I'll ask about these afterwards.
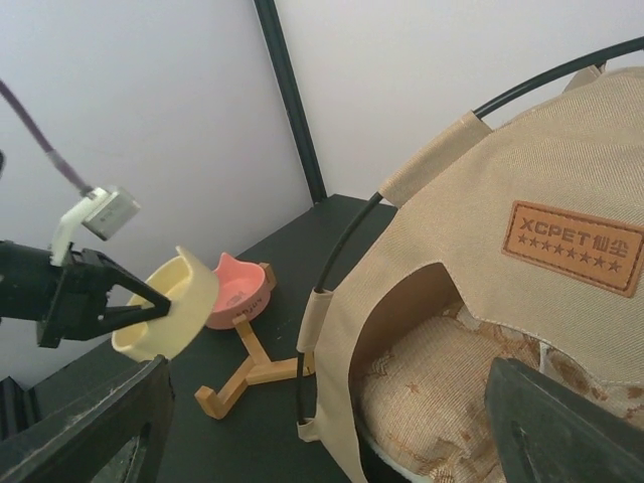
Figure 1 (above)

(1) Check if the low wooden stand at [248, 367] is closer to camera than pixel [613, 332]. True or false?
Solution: false
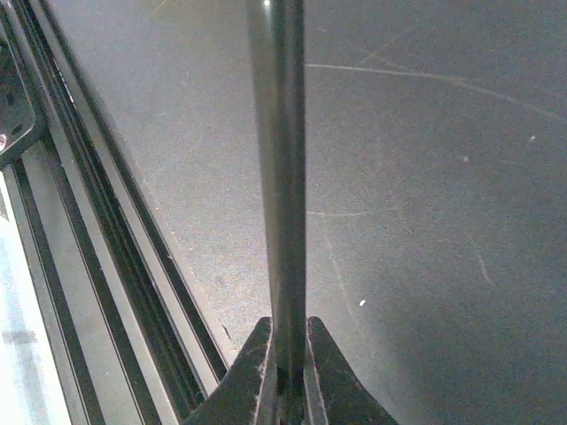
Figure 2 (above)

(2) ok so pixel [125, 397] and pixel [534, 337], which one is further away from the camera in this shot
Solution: pixel [125, 397]
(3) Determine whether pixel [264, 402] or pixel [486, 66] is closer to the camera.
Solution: pixel [264, 402]
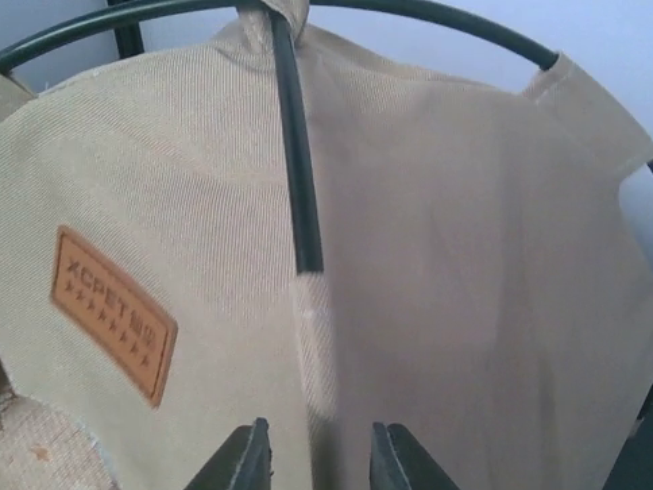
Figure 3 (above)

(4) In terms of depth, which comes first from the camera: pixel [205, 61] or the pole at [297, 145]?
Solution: the pole at [297, 145]
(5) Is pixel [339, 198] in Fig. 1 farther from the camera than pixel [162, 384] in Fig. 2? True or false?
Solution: true
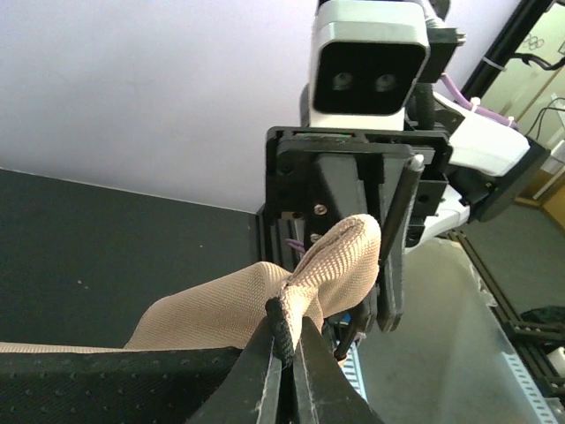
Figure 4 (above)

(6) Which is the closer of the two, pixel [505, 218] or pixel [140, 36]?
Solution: pixel [140, 36]
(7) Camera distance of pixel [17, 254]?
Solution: 50.7 centimeters
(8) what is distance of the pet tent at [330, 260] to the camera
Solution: 9.0 centimeters
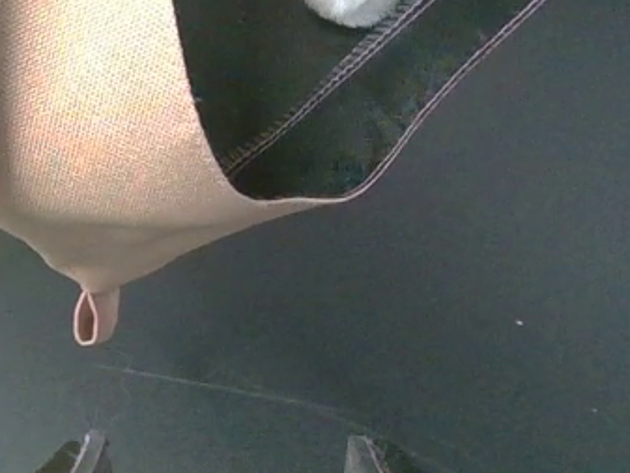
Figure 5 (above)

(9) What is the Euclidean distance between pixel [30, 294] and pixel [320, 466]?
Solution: 16.3 centimeters
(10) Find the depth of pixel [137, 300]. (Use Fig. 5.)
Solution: 34.4 centimeters
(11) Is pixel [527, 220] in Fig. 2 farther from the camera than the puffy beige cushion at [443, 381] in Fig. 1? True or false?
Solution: false
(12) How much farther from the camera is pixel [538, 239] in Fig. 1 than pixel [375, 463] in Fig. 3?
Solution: 11.6 centimeters
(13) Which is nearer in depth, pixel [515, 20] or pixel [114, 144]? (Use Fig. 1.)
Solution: pixel [515, 20]
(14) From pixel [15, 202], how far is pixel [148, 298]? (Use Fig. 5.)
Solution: 21.6 centimeters
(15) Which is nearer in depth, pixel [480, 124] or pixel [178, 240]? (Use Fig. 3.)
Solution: pixel [178, 240]
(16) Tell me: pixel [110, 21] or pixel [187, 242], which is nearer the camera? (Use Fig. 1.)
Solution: pixel [110, 21]
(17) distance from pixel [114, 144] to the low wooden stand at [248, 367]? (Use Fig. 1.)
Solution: 46.7 centimeters
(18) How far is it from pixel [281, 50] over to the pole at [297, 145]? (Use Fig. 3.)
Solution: 3.7 centimeters
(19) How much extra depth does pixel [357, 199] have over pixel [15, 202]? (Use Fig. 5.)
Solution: 25.4 centimeters
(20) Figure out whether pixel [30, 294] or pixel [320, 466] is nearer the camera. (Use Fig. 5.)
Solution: pixel [320, 466]
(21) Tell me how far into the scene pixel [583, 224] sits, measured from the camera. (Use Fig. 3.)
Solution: 22.4 centimeters
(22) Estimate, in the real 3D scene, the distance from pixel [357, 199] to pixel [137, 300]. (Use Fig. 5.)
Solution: 12.5 centimeters
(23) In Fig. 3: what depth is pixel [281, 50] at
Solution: 14.6 centimeters
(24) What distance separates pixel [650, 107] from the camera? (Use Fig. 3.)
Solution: 40.8 centimeters
